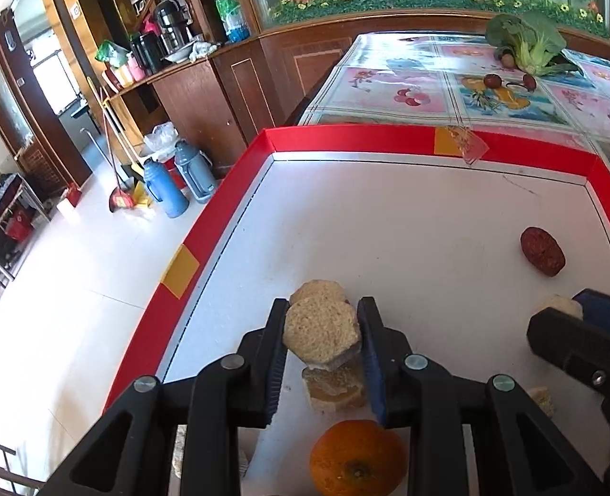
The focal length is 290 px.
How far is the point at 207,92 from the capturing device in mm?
1205

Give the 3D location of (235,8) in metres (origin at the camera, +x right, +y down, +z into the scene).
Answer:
(-0.331, -1.053, 0.949)

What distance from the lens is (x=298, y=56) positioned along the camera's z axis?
1.119m

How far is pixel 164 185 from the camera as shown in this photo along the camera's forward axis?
1419 mm

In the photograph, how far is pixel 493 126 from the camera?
0.212 m

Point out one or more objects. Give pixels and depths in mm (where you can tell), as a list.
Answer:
- tan hexagonal cake (322, 334): 98 mm
- green leafy vegetable (529, 39): 234 mm
- wrinkled red date (542, 251): 109 mm
- similar cake (318, 292)

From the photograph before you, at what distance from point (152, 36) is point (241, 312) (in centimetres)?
163.1

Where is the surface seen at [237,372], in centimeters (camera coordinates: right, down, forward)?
(-1.9, 3.5, 7.6)

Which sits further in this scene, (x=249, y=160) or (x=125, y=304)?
(x=125, y=304)

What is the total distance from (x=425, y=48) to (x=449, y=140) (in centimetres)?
36.6

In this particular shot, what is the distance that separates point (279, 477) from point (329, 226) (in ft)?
0.439

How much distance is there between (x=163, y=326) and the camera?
13.4cm

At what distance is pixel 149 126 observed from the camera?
5.338 ft

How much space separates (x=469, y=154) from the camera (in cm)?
16.2

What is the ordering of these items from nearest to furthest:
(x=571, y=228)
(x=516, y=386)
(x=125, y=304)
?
(x=516, y=386) < (x=571, y=228) < (x=125, y=304)

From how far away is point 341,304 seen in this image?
0.104 meters

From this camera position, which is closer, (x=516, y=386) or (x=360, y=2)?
(x=516, y=386)

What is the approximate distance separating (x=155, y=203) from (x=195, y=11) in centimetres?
120.2
